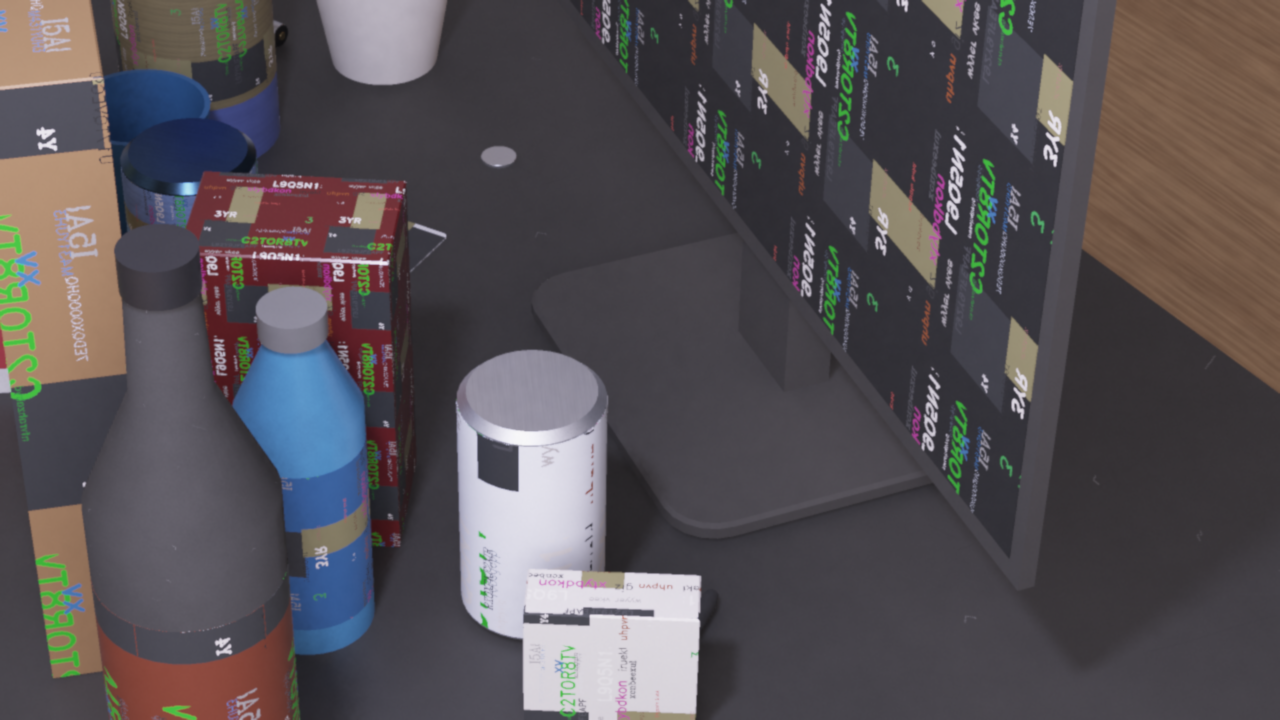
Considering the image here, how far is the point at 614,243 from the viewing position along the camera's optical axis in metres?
1.536

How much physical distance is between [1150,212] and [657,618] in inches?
67.96

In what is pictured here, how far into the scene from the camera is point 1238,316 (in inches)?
106.03

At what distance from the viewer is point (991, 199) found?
1.135 meters

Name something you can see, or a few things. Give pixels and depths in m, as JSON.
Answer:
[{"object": "bottle", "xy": [184, 517], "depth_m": 1.043}, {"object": "can", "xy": [528, 478], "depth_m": 1.223}]

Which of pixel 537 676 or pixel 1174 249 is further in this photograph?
pixel 1174 249

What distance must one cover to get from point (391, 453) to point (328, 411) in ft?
0.326

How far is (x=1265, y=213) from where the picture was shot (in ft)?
9.291

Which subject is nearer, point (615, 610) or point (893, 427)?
point (615, 610)

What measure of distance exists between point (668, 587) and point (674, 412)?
20.4 cm

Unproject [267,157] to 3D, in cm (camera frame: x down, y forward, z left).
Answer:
(-11.4, 159.6, 21.0)

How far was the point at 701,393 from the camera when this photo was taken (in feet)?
4.648

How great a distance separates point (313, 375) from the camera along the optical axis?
1198 millimetres

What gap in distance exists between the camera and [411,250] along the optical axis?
152.6 cm

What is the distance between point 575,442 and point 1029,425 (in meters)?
0.199

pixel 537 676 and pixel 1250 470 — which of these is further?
pixel 1250 470

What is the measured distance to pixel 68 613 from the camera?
1.239m

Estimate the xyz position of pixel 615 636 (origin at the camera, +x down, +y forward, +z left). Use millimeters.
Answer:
(118, 1205, 10)
